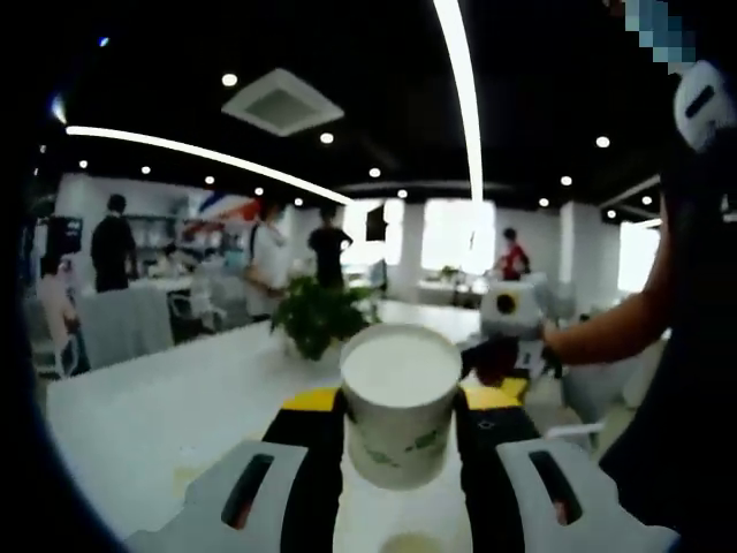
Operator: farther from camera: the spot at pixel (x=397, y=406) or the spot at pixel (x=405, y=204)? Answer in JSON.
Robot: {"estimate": "spot at pixel (x=405, y=204)"}
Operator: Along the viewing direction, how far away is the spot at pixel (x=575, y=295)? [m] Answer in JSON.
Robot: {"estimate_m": 3.54}
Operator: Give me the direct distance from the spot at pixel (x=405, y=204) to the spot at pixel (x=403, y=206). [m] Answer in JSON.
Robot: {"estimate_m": 0.08}
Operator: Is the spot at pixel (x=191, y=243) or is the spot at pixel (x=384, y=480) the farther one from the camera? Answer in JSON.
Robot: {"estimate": "spot at pixel (x=191, y=243)"}
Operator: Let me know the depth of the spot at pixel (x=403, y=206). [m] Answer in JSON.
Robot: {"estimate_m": 5.56}
